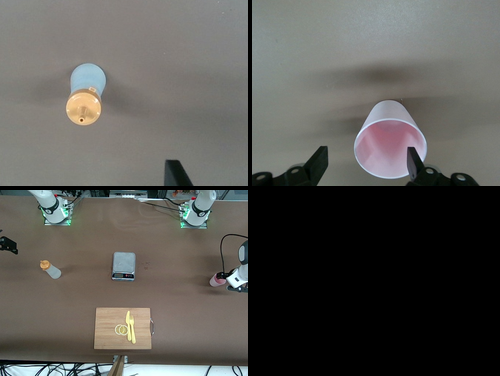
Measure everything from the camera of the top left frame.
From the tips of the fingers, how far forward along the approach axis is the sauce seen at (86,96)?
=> 10.3 in.
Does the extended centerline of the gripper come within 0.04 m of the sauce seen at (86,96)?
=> Yes.
